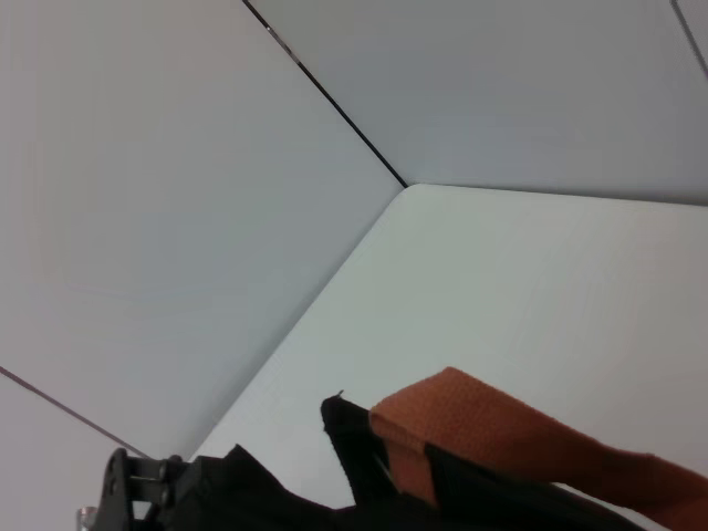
**What is the distance between the camera and point 679,324?**
roughly 418 millimetres

**What is the distance between the camera and point 429,79?**
roughly 560 millimetres

**What is the distance between the camera and point 292,64?**
roughly 695 millimetres

**What is the distance between the camera and point 346,326?**
roughly 658 millimetres

**What is the distance between the camera and point 655,395?**
roughly 397 millimetres

**What is the distance between the camera and point 413,196?**
roughly 743 millimetres

**Camera-to-point 472,27 range?**
roughly 471 millimetres

**Measure how far point 655,395 and point 472,27 are from each other.**
roughly 271 millimetres

